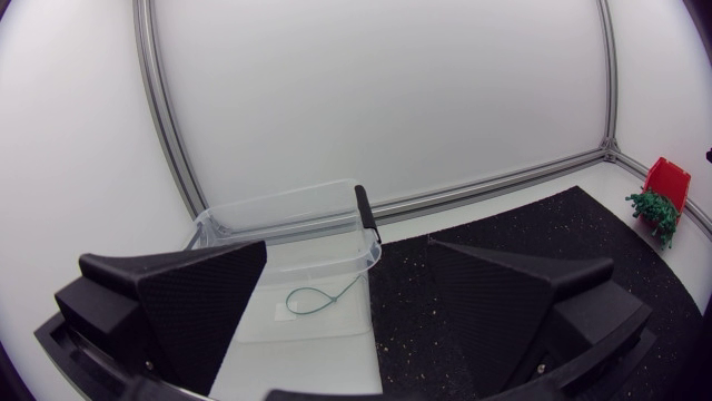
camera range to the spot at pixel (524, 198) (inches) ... 20
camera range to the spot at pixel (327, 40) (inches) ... 17
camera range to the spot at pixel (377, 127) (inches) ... 20
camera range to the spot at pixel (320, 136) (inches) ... 21
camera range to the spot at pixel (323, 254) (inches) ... 20
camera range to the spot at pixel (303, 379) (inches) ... 10
